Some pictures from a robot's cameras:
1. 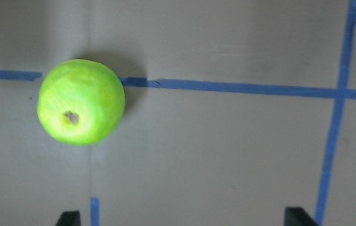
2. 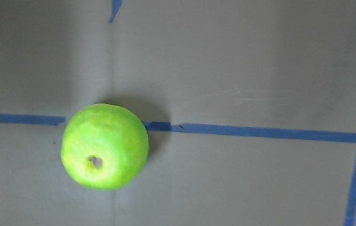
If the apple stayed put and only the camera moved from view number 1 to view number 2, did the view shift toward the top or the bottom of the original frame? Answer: The top.
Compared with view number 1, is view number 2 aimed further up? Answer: Yes.
